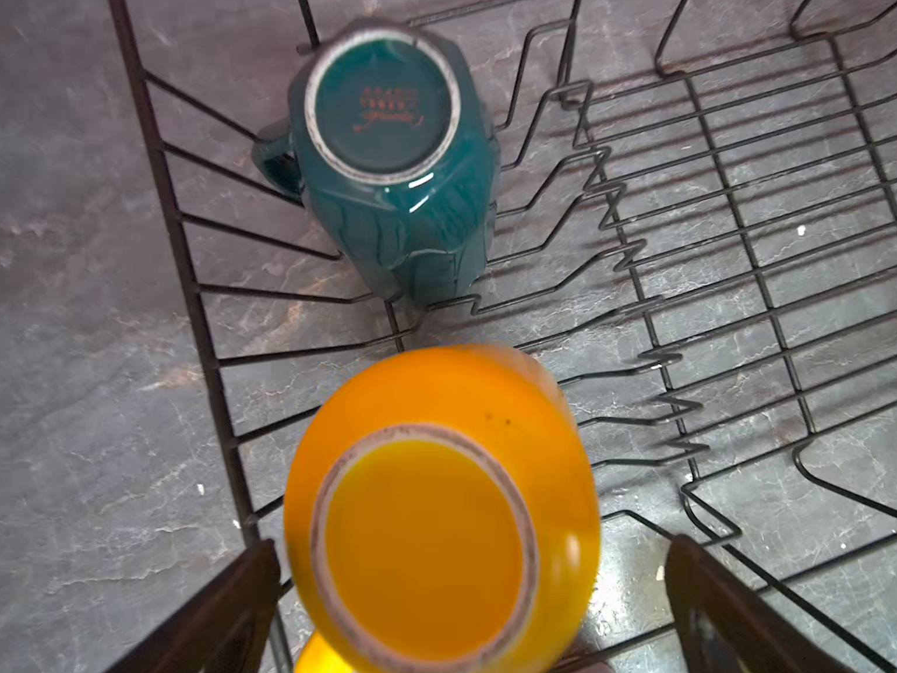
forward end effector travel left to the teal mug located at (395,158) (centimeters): 6.5
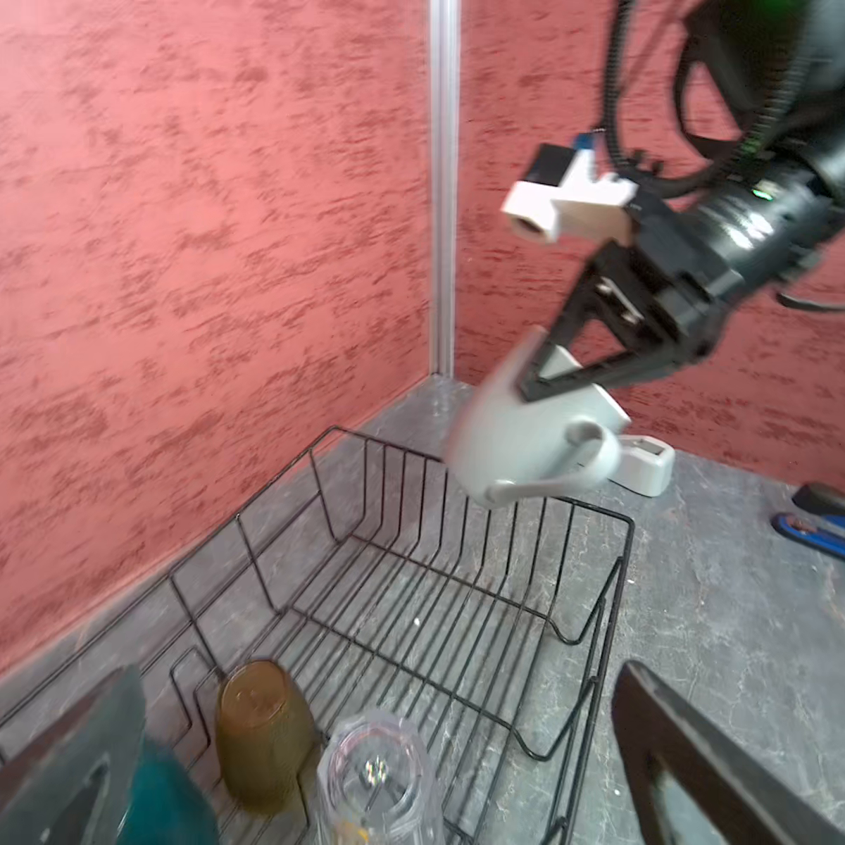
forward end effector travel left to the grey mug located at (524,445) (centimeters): 18.6
